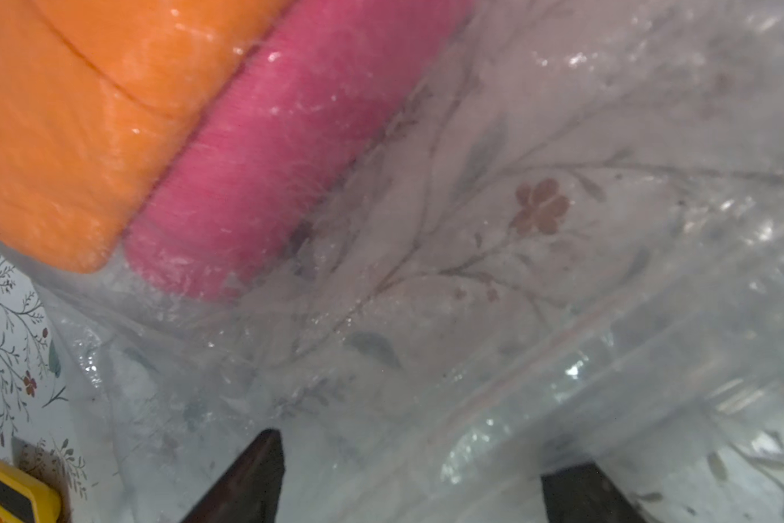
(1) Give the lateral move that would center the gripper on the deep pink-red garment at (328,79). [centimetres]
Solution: 2.0 centimetres to the left
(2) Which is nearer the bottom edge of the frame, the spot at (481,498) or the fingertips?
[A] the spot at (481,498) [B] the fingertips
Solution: [A] the spot at (481,498)
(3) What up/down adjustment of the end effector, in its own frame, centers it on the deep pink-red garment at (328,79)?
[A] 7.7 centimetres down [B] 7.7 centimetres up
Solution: [B] 7.7 centimetres up
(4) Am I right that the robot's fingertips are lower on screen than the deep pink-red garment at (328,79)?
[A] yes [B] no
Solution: [A] yes
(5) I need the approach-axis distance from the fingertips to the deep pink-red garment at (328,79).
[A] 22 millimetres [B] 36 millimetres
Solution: [B] 36 millimetres
